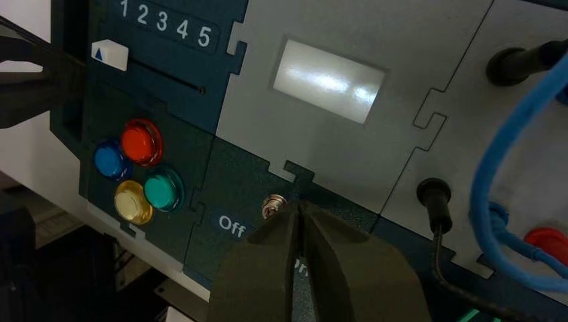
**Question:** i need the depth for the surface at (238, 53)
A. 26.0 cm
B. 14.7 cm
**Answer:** B.

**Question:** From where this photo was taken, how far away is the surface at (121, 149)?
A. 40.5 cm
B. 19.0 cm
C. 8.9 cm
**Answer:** B.

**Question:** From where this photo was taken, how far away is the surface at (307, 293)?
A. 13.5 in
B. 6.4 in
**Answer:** B.

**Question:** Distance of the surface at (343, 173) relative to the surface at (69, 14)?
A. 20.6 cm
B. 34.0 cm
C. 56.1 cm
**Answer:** A.

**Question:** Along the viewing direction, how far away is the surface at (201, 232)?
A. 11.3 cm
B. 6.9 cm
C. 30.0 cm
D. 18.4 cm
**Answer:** D.

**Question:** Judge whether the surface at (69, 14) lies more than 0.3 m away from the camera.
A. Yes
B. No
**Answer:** B.

